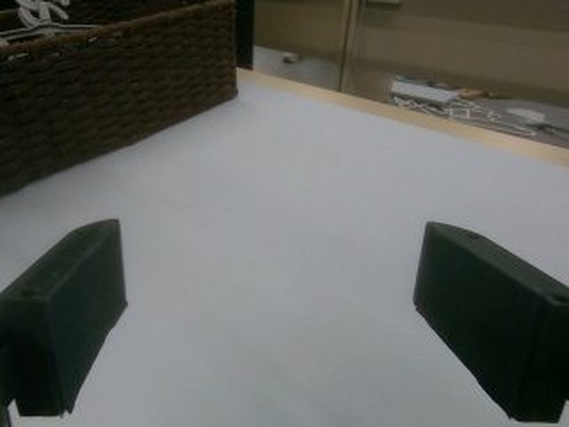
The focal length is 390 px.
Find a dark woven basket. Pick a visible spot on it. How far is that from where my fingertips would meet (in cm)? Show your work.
Where the fingertips would meet: at (264, 236), depth ≈ 11.2 cm
Dark woven basket: at (100, 84), depth ≈ 38.3 cm
Forward = object depth - fingertip depth = 38.3 - 11.2 = 27.1 cm
Right of the fingertips ≈ -14.1 cm
Down from the fingertips ≈ -13.5 cm
Total distance = sqrt(forward^2 + right^2 + down^2) = sqrt(27.1^2 + (-14.1)^2 + (-13.5)^2) = 33.4 cm
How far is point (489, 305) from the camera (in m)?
0.076
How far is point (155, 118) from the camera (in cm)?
44.5
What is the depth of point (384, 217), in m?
0.312
